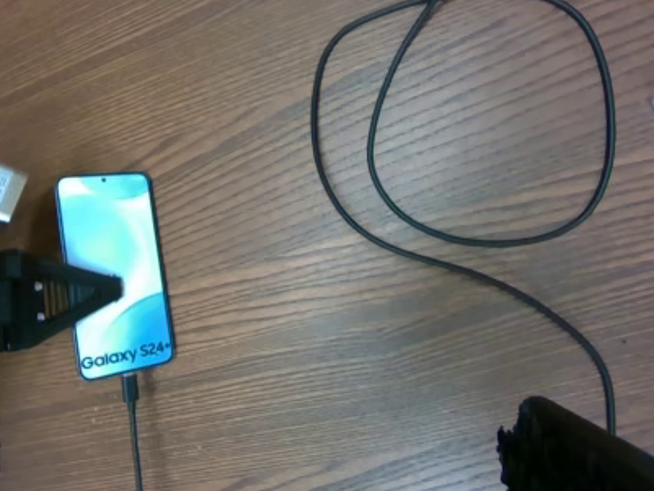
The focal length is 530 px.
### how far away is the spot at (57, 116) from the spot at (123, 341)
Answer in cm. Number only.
21

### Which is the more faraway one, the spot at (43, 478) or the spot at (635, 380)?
spot at (43, 478)

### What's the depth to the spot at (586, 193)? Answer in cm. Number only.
39

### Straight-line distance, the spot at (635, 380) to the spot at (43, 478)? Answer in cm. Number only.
48

